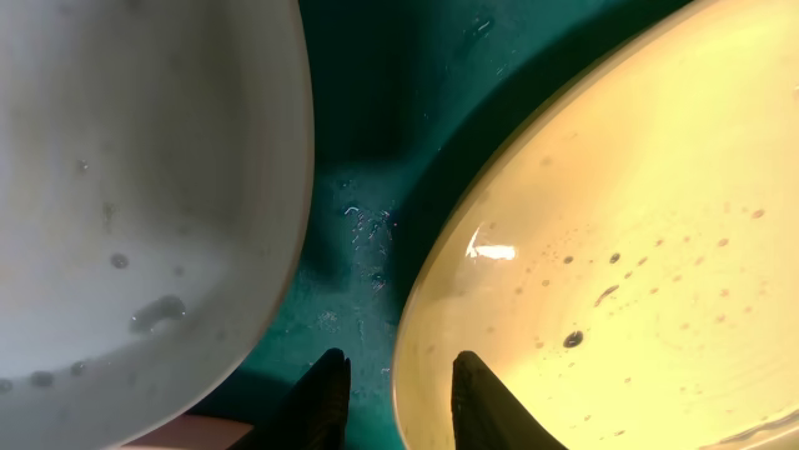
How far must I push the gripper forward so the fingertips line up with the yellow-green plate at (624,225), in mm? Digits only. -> 17
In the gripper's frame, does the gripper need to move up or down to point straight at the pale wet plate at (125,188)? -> up
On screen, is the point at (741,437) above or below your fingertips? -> below
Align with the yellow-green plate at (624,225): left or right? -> right
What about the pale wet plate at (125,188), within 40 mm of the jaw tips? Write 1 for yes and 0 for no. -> 0
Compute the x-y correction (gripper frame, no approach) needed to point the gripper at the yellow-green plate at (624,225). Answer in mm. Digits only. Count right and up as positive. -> 55, 29
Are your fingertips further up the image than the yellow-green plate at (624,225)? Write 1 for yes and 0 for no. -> 0
